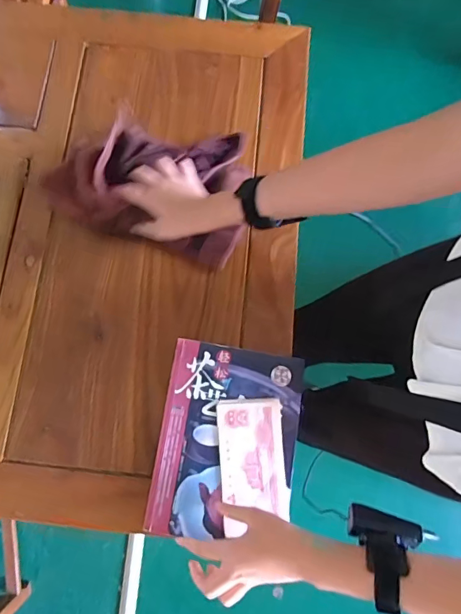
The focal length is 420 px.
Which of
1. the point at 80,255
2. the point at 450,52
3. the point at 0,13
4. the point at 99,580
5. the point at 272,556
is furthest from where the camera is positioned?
the point at 450,52

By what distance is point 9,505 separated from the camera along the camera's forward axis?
0.490 meters

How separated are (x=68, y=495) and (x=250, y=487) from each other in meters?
0.227

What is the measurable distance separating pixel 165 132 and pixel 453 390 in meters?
0.559

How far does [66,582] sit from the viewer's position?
114.5cm

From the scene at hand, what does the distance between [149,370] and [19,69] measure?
1.741 ft

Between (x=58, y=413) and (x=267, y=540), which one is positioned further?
(x=58, y=413)

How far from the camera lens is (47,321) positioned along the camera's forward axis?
560 millimetres

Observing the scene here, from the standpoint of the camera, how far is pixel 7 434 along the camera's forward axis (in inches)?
20.34

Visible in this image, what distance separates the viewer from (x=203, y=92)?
2.239 feet

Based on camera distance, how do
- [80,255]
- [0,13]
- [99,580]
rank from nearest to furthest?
[80,255], [0,13], [99,580]

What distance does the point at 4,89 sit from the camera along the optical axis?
670 millimetres

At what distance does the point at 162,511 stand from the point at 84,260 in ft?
1.138

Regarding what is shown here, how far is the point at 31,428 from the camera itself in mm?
519

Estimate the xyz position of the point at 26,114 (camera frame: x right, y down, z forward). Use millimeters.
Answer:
(-331, -308, 659)

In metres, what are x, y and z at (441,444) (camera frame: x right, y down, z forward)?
(0.209, 0.139, 0.442)

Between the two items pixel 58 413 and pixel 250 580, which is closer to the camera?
pixel 250 580

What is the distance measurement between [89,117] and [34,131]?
93 mm

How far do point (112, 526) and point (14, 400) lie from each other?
20.4cm

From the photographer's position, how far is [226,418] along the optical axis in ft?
1.759

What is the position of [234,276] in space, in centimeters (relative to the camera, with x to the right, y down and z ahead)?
(0.3, -4.0, 59.0)

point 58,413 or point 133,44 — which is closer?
point 58,413

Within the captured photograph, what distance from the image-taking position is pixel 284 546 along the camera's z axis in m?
0.437
